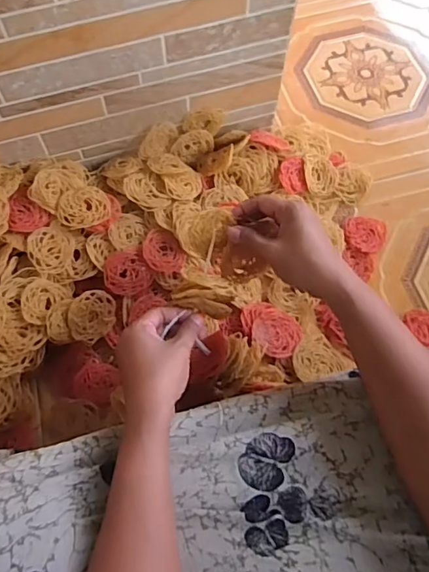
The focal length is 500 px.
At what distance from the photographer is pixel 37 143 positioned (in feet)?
2.009

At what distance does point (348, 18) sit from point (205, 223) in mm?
603

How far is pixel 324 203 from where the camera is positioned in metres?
0.729

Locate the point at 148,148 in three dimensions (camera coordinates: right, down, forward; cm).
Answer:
(-9.3, -19.0, 66.4)

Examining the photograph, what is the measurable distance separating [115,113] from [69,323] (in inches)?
10.47

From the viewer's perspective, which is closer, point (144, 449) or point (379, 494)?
point (144, 449)

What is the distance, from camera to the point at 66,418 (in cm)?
60.2

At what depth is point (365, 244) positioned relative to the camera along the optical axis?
0.701 metres

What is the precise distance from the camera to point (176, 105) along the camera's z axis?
24.80 inches

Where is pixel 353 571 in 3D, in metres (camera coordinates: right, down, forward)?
(0.104, 0.217, 0.434)

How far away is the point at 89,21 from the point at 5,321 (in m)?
0.344

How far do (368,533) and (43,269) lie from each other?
16.59 inches

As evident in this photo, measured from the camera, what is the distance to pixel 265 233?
0.542 metres

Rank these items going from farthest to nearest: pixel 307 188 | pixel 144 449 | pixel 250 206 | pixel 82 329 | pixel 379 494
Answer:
pixel 307 188 > pixel 82 329 > pixel 250 206 > pixel 379 494 > pixel 144 449

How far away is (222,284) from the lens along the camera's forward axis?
0.502m

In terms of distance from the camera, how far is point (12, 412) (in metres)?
0.573

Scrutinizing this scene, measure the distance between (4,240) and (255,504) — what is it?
1.317ft

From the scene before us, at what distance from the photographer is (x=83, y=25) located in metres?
0.481

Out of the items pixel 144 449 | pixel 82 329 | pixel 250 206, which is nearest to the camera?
pixel 144 449

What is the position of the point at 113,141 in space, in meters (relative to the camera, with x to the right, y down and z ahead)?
(-0.139, -0.199, 0.656)

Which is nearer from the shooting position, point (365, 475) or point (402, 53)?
point (365, 475)

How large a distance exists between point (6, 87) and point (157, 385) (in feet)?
1.188
